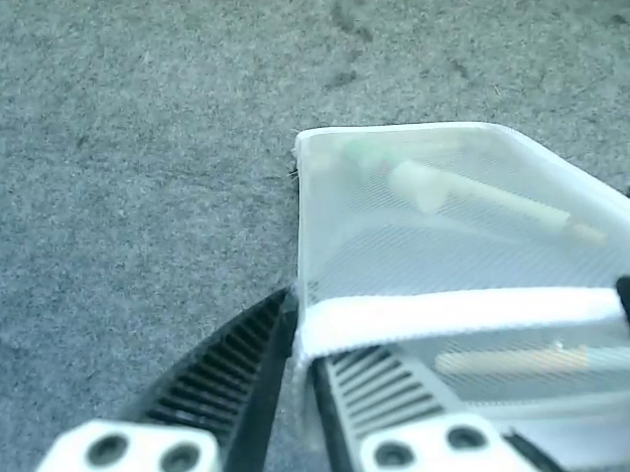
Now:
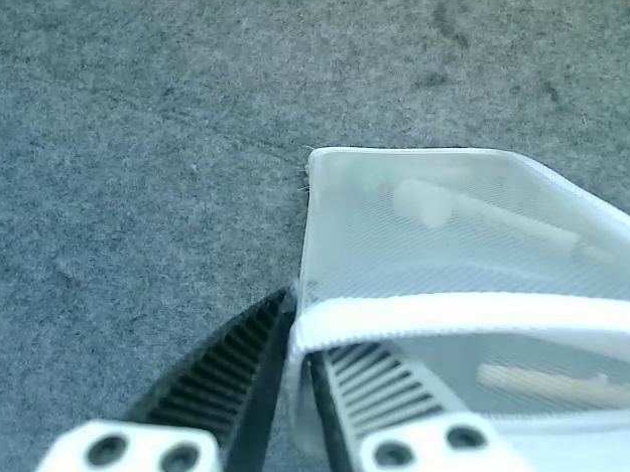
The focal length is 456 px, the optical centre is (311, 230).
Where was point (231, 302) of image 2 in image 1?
[182, 341]
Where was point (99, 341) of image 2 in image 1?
[58, 407]
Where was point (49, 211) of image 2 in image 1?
out of view
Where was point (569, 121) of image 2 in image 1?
[482, 95]
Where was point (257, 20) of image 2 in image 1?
[159, 52]
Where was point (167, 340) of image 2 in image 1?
[126, 392]
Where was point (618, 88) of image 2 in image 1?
[524, 52]
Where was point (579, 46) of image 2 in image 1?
[479, 18]
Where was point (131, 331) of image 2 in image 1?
[88, 390]
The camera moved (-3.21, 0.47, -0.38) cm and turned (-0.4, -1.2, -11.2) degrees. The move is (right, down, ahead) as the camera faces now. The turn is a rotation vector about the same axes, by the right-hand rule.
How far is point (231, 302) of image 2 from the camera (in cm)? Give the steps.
Same point in image 1: (182, 341)
Lens distortion: small
Corrected for the turn = (182, 341) rotated by (0.4, 1.2, 11.2) degrees = (174, 311)
Parallax in x = 174 - 231 = -57 px
Pixels from centre = 174 - 311 = -137 px
Depth = (focal length * move right - pixels from centre * move ahead) / parallax = (456 * (-3.21) - (-137) * (-0.38)) / (-57) = (-1463.76 - 52.06) / (-57) = -1515.82 / (-57) = 26.6 cm
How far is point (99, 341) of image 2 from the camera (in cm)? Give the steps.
Same point in image 1: (58, 407)
Lens distortion: small
Corrected for the turn = (58, 407) rotated by (0.4, 1.2, 11.2) degrees = (42, 351)
Parallax in x = 42 - 99 = -57 px
Pixels from centre = 42 - 311 = -269 px
Depth = (focal length * move right - pixels from centre * move ahead) / parallax = (456 * (-3.21) - (-269) * (-0.38)) / (-57) = (-1463.76 - 102.22) / (-57) = -1565.98 / (-57) = 27.5 cm
